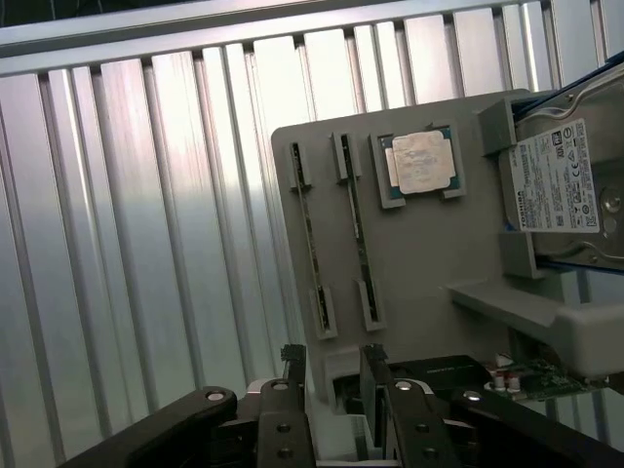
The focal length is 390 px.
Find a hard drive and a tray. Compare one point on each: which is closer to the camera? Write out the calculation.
Hard drive: at (565, 180), depth ≈ 22.0 cm
Tray: at (419, 263), depth ≈ 29.5 cm
Depths: 22.0 < 29.5
Closer to the camera: hard drive
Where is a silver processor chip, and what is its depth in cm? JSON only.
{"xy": [421, 161], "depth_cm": 28.1}
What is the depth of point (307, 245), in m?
0.290
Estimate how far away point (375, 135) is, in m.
0.283
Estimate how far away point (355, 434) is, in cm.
30.4
